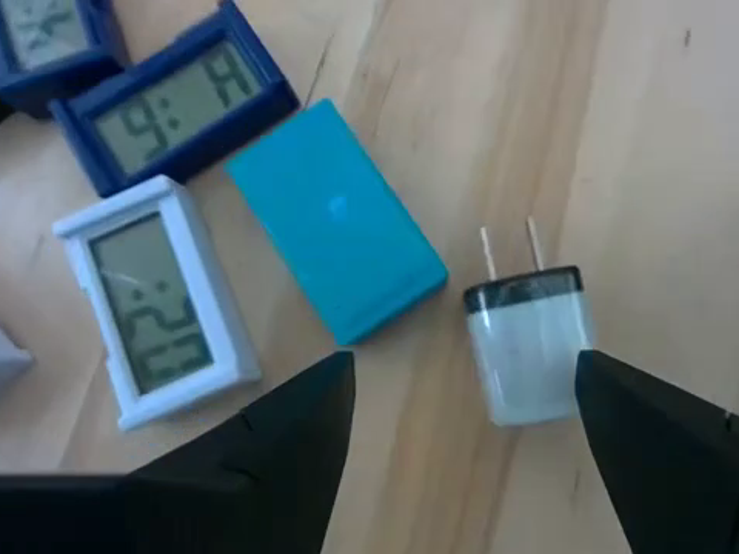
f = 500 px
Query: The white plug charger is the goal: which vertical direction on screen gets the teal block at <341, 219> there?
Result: down
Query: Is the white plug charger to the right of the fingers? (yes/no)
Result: yes
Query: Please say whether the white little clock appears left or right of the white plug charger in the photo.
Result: left
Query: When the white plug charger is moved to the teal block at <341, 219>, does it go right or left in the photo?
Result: left
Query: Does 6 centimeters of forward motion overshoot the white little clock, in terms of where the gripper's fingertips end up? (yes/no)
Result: yes
